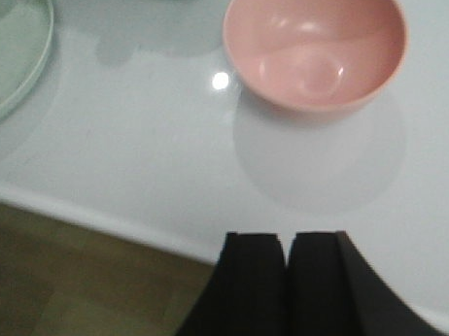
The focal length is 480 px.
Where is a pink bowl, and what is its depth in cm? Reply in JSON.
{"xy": [314, 31], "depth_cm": 39.8}
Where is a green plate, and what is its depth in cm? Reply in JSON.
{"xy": [12, 10], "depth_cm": 40.8}
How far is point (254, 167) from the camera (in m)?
0.36
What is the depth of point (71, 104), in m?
0.38
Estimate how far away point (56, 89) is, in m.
0.38
